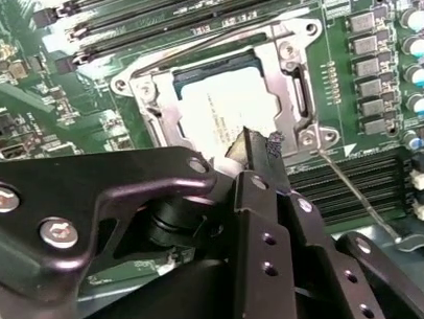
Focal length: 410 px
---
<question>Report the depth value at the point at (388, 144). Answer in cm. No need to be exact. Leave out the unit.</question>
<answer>22</answer>
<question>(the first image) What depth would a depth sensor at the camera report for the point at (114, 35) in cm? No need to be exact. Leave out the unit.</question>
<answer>19</answer>
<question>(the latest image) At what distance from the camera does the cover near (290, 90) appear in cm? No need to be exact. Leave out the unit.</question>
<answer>20</answer>
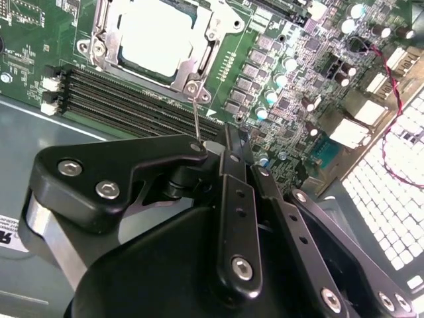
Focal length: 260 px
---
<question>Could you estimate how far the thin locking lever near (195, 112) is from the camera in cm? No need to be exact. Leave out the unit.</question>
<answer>21</answer>
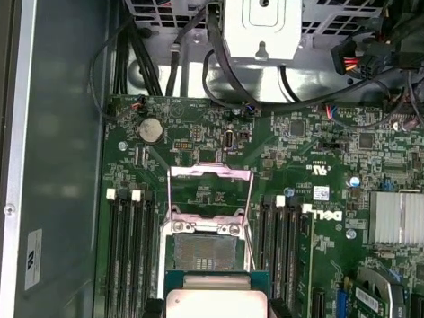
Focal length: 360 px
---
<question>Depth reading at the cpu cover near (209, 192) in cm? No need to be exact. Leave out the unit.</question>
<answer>30</answer>
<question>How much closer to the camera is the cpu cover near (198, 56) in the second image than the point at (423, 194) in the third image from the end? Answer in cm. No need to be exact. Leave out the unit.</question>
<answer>3</answer>
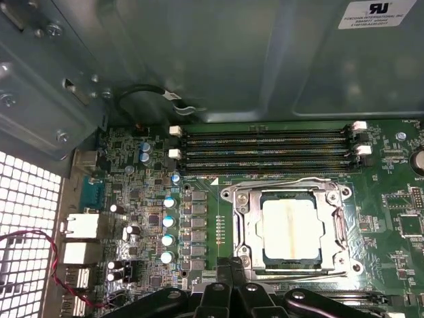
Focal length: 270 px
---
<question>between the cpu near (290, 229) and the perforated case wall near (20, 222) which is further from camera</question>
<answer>cpu</answer>
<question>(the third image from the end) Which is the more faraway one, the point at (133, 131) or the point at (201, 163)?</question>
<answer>point at (133, 131)</answer>
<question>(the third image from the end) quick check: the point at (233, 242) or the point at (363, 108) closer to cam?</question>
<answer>point at (233, 242)</answer>
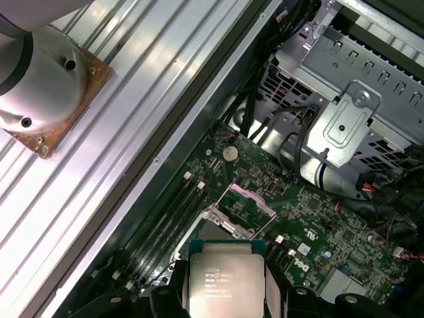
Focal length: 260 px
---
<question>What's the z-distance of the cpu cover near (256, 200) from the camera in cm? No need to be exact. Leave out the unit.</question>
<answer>28</answer>
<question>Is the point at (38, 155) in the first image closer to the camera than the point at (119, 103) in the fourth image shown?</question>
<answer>No</answer>
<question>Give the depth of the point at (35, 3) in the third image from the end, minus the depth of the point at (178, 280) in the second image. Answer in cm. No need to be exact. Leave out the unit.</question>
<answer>9</answer>
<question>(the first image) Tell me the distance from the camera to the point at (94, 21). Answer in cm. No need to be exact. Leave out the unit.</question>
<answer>19</answer>
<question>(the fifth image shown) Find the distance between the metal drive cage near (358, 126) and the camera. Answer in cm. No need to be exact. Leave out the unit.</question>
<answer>26</answer>
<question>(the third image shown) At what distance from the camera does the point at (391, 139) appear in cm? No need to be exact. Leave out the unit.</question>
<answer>30</answer>
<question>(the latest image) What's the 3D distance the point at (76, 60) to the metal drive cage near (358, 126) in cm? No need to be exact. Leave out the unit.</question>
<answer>35</answer>
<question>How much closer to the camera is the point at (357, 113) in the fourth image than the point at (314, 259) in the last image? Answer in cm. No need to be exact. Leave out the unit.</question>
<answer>10</answer>
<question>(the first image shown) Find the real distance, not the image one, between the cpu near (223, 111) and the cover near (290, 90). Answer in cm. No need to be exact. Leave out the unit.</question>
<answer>3</answer>
